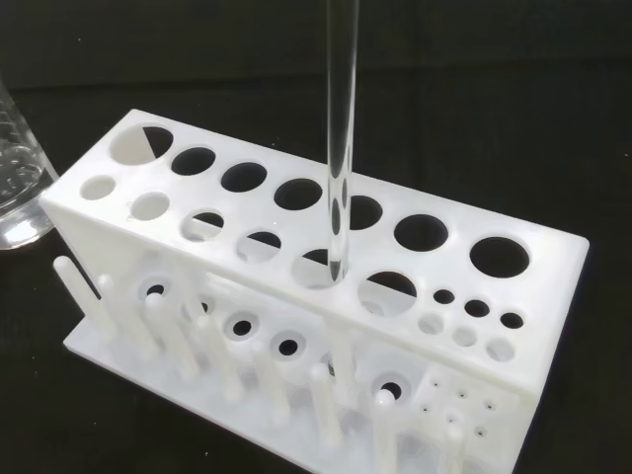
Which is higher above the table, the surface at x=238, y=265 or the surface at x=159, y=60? The surface at x=238, y=265
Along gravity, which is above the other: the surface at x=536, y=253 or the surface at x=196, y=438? The surface at x=536, y=253
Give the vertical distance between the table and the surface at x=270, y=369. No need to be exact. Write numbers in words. Fifty-four millimetres
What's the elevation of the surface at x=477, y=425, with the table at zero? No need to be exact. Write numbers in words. Sixteen millimetres
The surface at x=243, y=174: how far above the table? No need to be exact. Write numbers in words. Seventy-six millimetres
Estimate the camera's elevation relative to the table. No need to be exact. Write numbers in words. Two hundred seventy-six millimetres
